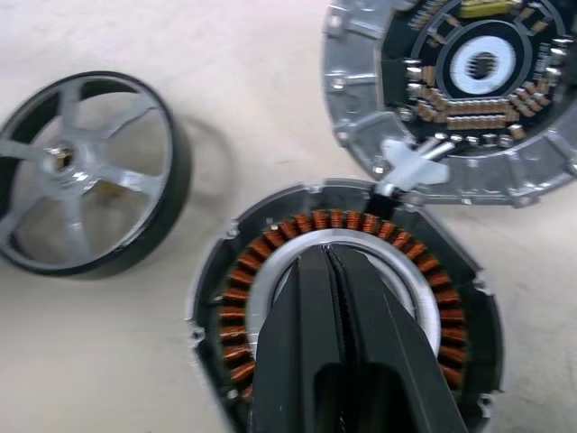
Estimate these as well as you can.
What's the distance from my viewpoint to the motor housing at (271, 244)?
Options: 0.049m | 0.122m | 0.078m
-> 0.122m
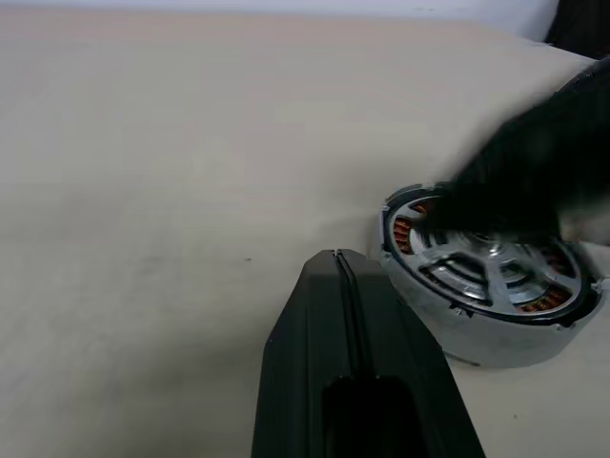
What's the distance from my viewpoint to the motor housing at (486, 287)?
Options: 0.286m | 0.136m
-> 0.136m
